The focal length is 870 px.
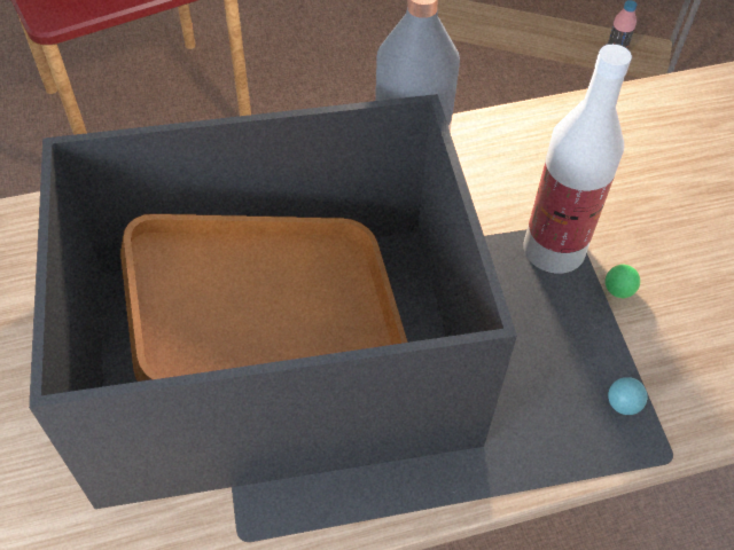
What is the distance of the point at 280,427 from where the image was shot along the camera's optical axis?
0.794 m

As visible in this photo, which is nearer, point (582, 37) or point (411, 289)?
point (411, 289)

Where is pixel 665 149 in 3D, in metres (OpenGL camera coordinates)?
(0.402, 0.169, -1.171)

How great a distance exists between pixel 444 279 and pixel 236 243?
0.228m

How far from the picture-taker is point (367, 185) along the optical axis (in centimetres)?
98.8

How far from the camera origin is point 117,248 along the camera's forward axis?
0.999 m

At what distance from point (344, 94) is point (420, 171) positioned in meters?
1.312

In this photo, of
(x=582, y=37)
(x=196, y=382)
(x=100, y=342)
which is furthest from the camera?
(x=582, y=37)

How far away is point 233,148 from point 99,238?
20.2 cm

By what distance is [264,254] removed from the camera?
0.928 metres

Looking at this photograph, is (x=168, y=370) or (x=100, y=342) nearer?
(x=168, y=370)

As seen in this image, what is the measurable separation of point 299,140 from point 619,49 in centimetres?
33.0

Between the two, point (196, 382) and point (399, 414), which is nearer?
point (196, 382)

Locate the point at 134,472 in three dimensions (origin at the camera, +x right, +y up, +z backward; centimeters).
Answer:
(-21.7, -18.5, -81.4)

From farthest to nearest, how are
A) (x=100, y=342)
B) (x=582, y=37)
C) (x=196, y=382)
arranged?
(x=582, y=37)
(x=100, y=342)
(x=196, y=382)

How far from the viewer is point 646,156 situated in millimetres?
1163

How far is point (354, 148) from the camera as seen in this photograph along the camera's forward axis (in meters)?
0.936

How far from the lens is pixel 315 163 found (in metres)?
0.944

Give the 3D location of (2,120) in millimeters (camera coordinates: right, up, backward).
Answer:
(-907, 384, -2167)

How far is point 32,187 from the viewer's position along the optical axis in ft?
6.697

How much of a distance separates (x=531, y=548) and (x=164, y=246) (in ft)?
3.238

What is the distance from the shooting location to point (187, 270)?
2.895ft

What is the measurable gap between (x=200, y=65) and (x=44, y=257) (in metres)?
1.624
